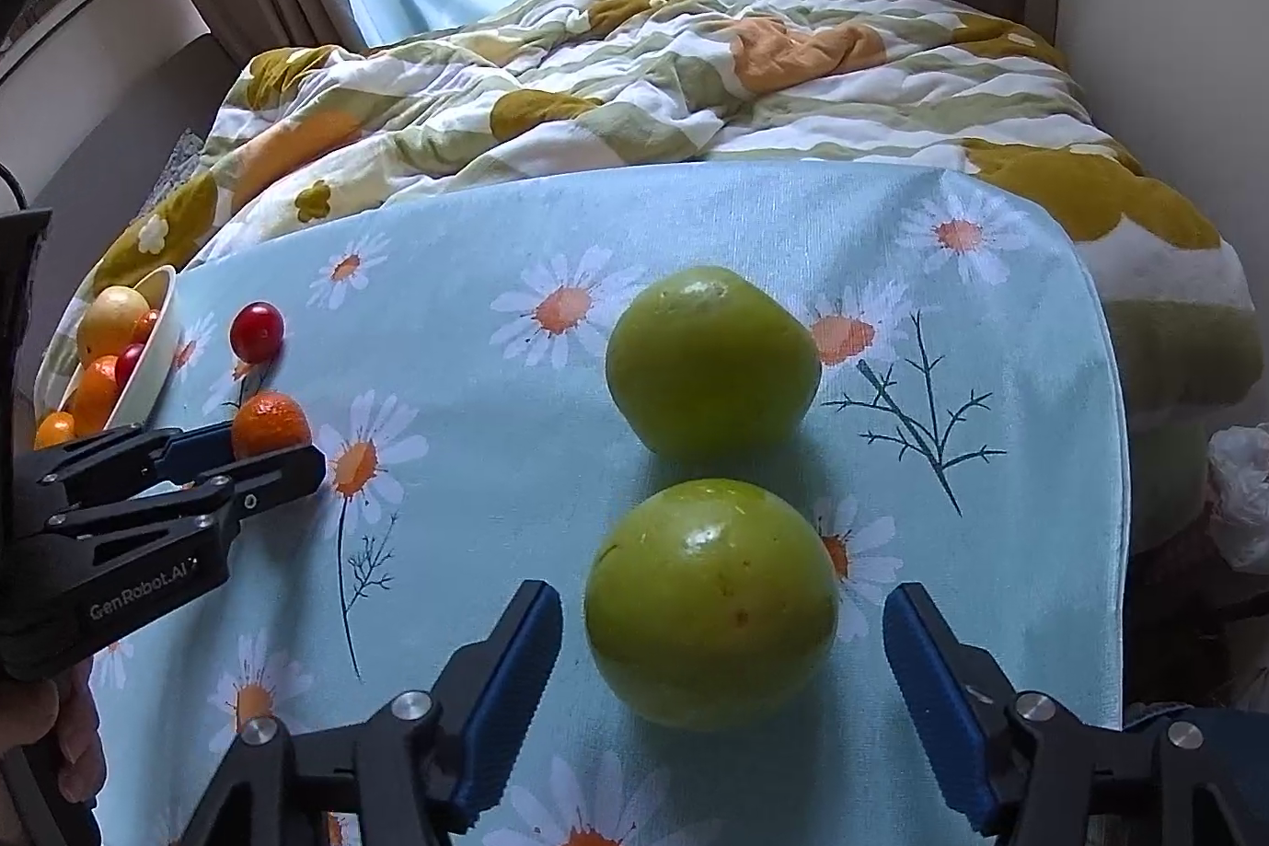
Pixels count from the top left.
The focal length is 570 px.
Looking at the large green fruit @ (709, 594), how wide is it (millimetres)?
Around 48 mm, I'd say.

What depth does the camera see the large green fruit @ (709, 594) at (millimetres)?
93 mm or so.

